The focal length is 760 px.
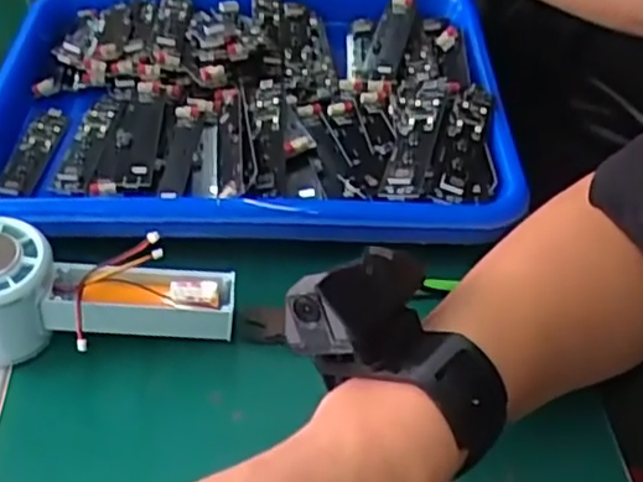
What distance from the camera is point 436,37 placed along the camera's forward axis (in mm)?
557

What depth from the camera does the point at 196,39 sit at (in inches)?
20.12

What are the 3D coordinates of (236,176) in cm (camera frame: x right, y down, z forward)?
(-5.1, -3.8, 44.1)

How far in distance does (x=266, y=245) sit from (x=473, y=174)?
12.5 centimetres

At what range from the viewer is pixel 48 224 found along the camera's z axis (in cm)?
41.0

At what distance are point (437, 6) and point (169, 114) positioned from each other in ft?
0.736

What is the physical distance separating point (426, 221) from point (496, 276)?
0.074 meters

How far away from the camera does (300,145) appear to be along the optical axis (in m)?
0.460

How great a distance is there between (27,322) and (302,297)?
0.553 ft

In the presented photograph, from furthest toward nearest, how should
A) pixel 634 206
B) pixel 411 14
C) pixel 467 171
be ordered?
pixel 411 14 → pixel 467 171 → pixel 634 206

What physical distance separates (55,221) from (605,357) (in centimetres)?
28.8

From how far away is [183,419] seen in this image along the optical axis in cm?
37.6

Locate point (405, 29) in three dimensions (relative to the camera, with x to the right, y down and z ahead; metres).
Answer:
(0.061, -0.157, 0.562)

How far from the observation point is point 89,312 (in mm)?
380

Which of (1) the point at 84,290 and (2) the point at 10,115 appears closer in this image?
(1) the point at 84,290

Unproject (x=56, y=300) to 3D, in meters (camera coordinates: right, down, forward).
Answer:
(-0.134, 0.030, 0.373)

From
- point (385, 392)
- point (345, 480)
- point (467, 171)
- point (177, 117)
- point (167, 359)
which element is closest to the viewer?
point (345, 480)

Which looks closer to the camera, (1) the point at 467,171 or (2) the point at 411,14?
(1) the point at 467,171

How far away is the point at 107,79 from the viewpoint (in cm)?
50.3

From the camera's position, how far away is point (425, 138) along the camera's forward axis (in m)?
0.452

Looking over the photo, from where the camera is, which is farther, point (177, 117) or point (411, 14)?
point (411, 14)

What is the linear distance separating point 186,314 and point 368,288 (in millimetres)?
122

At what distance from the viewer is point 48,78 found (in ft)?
1.639
